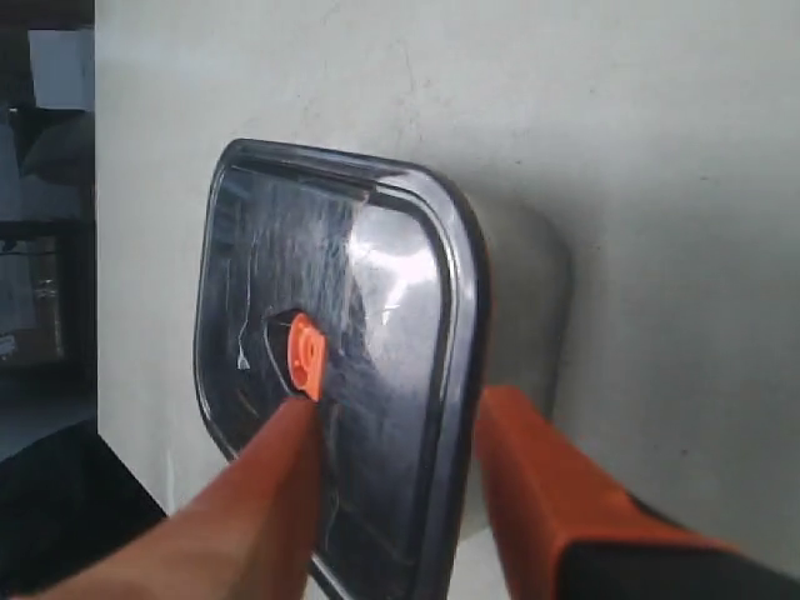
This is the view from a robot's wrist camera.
| the lid near [326, 288] from gripper fingertips | 122 millimeters |
